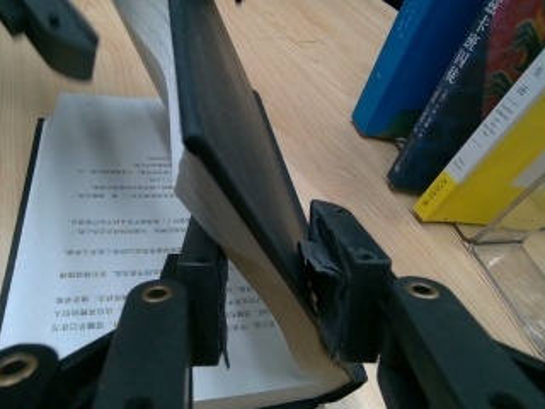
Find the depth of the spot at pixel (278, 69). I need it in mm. 387 mm.
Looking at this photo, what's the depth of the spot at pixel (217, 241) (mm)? 80 mm.
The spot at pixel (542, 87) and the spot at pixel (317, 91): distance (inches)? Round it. 8 in.
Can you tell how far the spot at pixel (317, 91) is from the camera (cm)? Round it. 37 cm.
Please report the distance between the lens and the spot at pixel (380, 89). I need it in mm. 308 mm.
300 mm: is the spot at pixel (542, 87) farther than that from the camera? No.
